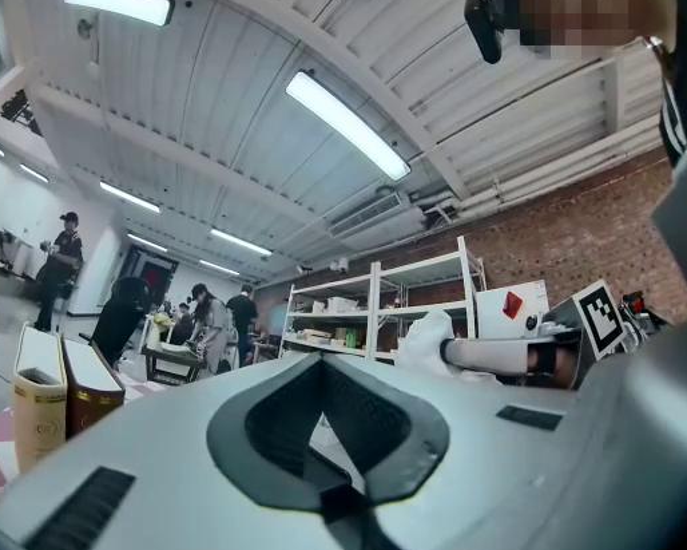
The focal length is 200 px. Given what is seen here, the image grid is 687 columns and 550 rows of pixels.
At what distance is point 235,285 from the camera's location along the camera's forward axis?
525.3 cm

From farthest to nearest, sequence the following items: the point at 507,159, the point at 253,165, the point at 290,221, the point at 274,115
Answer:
the point at 290,221
the point at 253,165
the point at 507,159
the point at 274,115

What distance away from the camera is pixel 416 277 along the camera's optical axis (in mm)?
2417

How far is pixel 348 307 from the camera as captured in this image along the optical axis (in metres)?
2.901

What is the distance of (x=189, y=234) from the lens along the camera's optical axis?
4.264 m

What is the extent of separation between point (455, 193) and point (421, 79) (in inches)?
53.60

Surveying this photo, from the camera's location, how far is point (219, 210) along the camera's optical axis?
10.912 feet

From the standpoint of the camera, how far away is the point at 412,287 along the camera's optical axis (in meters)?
2.764

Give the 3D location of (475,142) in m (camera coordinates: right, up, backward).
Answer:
(1.420, 1.334, -1.654)

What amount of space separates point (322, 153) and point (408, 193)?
1280 mm

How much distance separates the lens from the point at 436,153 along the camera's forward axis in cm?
174.7

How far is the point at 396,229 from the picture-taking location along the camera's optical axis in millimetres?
2803

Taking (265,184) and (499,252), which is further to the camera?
(265,184)

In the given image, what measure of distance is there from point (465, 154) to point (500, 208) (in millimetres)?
809

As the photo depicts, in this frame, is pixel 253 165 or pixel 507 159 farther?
pixel 253 165

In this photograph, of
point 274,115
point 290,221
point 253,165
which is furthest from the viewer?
point 290,221

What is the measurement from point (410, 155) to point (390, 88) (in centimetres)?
78.5

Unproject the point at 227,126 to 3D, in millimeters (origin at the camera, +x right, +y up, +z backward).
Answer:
(-1269, 1619, -1648)

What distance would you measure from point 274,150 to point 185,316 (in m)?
3.965

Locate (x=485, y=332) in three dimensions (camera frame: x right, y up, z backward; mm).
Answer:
(1125, -478, -1435)

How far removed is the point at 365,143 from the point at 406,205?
3.909 ft

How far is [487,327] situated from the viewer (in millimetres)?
1439

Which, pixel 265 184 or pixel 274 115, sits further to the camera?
pixel 265 184
